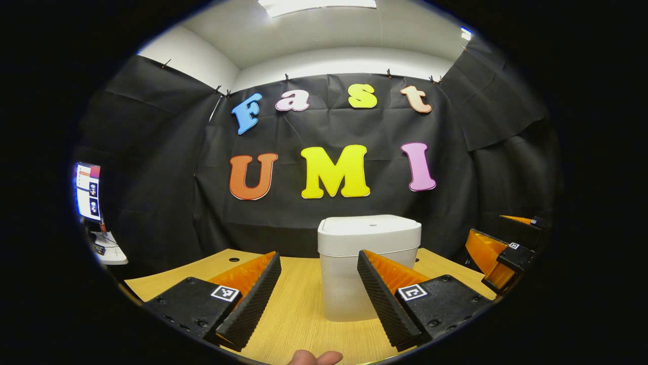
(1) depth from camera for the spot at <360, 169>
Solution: roughly 87 cm
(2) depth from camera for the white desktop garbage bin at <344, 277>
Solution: roughly 24 cm
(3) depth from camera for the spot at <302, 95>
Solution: roughly 96 cm
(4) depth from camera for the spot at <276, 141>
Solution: roughly 93 cm
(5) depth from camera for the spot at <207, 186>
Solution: roughly 84 cm
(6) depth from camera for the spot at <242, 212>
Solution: roughly 83 cm
